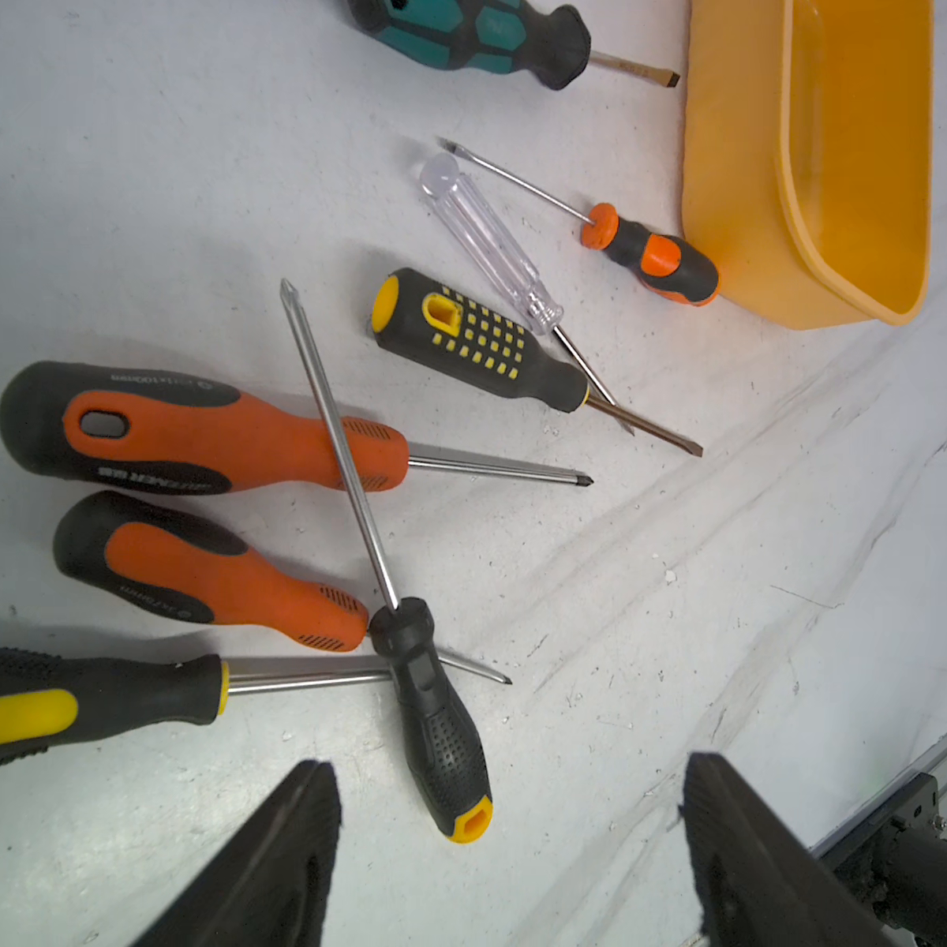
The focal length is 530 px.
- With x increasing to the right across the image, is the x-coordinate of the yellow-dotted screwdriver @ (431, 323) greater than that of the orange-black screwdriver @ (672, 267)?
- No.
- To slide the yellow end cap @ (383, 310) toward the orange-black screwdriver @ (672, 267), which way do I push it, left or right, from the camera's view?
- Right.
